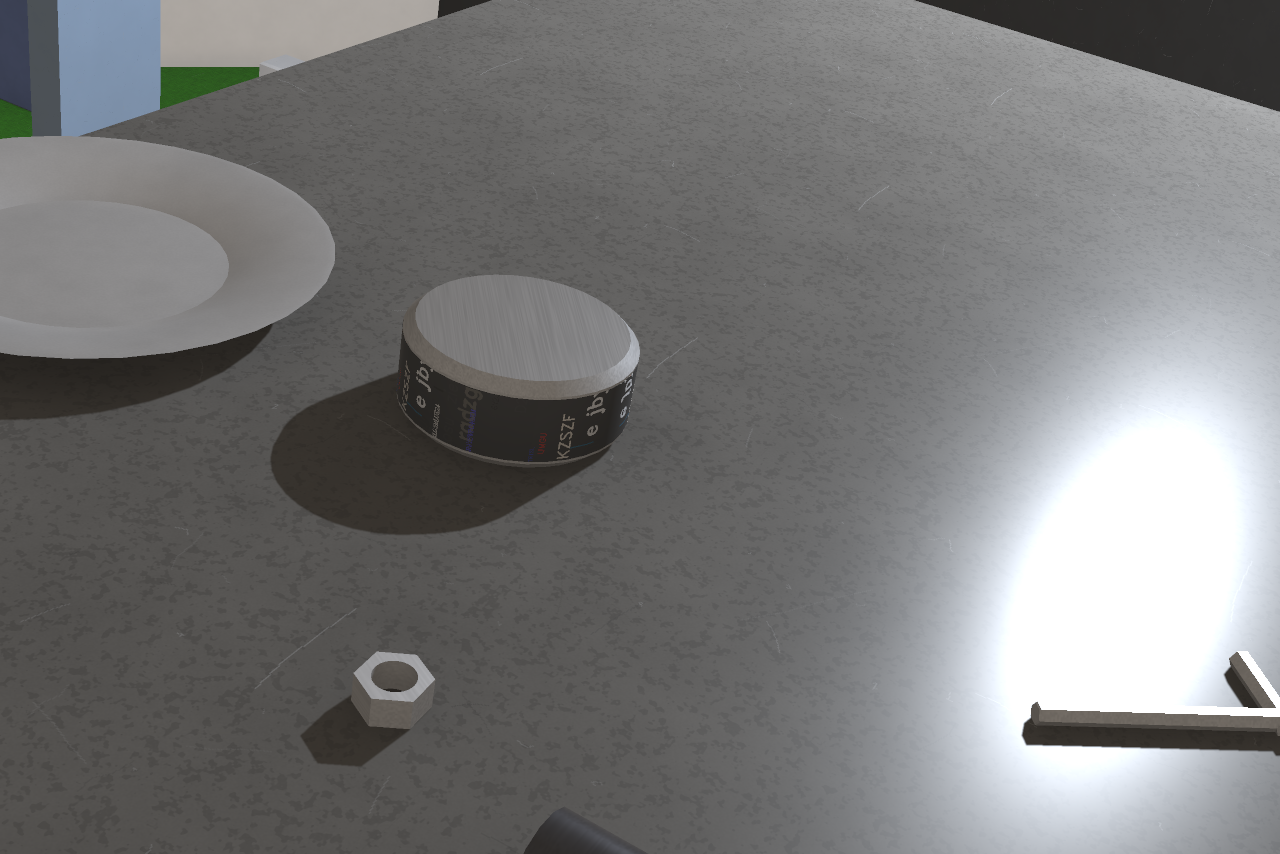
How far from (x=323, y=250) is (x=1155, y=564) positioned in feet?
1.110

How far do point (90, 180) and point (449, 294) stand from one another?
193 millimetres

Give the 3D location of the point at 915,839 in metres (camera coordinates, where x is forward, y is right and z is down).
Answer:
(0.421, 0.074, 0.111)

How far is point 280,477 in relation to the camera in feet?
1.684

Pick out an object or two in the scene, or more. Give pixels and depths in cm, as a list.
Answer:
- nut (392, 677): 43.5 cm

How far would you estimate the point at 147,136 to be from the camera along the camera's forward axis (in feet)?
2.373

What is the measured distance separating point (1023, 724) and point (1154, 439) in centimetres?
20.9

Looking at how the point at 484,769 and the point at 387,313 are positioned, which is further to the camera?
the point at 387,313

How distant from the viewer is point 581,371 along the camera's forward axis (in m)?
0.534

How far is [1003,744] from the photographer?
1.508 feet

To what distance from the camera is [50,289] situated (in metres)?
0.583

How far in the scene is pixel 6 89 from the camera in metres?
3.000

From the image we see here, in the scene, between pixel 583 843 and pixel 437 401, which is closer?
pixel 583 843

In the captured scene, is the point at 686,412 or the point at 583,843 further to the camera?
the point at 686,412

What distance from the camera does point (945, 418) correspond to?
24.46 inches

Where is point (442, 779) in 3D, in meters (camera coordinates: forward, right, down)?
(0.411, -0.052, 0.093)

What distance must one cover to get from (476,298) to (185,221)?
15.8cm

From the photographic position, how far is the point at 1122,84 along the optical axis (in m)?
1.056
